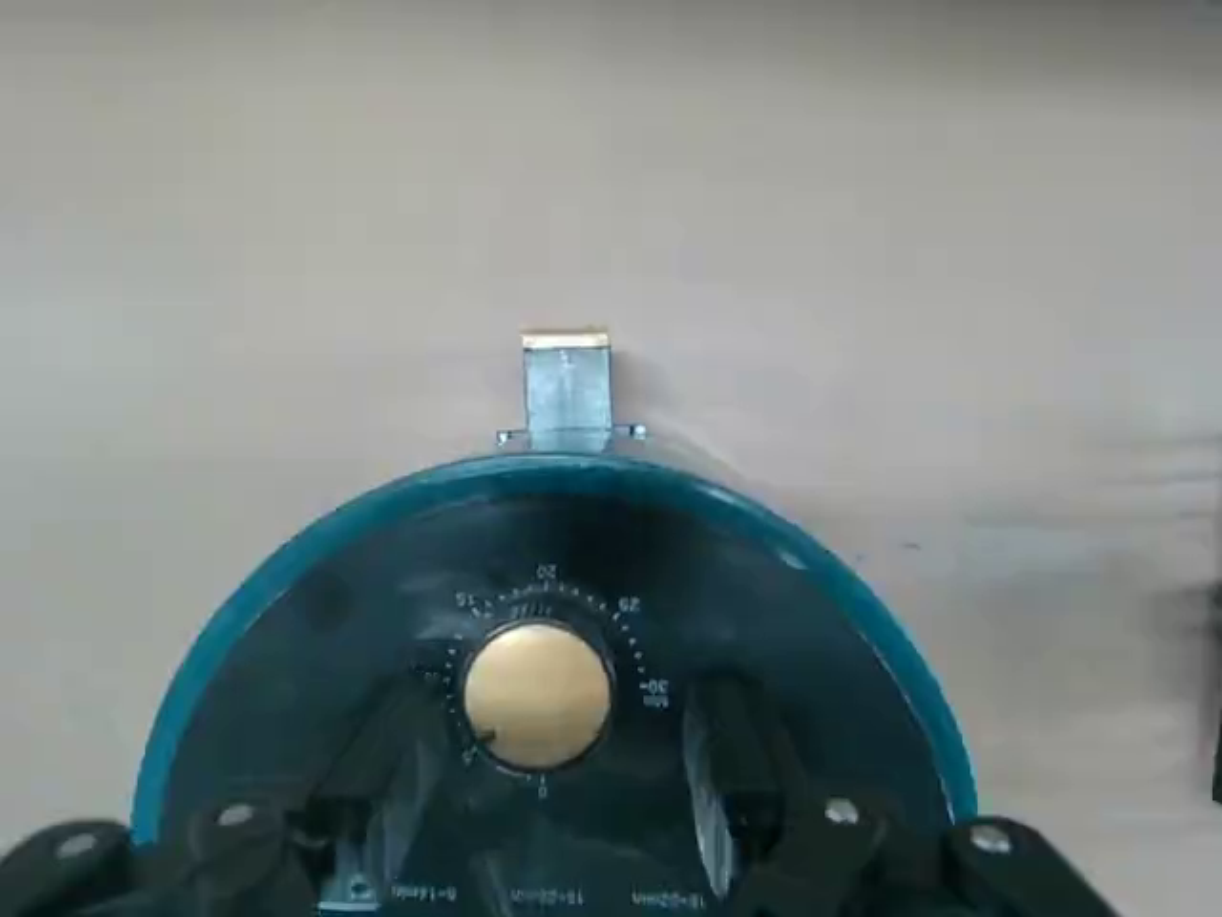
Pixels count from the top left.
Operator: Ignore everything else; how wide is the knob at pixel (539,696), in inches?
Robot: 1.2 in or so.
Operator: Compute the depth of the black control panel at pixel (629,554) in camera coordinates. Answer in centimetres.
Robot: I'd say 17.3 cm.
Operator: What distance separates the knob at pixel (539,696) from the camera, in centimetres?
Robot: 15.5 cm from the camera.
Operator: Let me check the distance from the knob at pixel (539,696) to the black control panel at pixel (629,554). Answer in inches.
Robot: Looks like 1.5 in.
